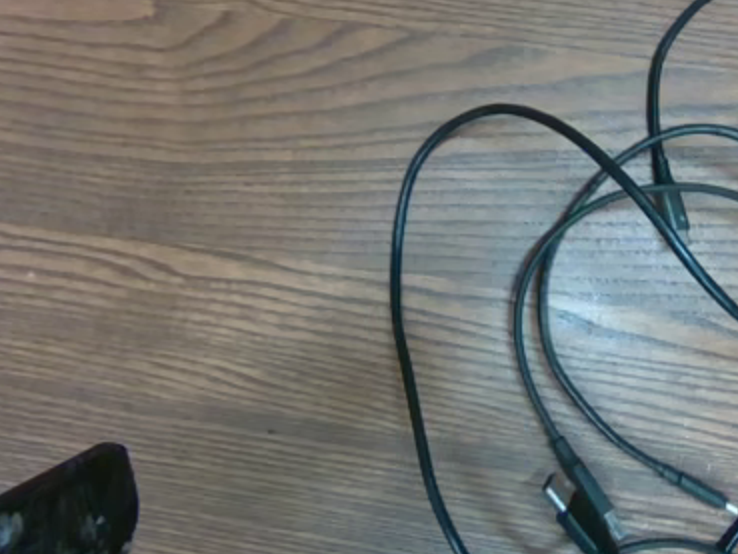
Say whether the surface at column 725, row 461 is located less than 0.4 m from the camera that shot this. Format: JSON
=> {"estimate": true}
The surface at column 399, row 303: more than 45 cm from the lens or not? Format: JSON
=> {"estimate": false}
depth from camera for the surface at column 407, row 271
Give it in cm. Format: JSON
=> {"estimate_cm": 30.9}
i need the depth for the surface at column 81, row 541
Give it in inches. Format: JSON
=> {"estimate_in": 3.5}
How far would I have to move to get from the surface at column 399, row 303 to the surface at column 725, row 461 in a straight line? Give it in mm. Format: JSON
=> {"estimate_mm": 166}
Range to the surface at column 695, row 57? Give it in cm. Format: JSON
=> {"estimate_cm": 29.4}
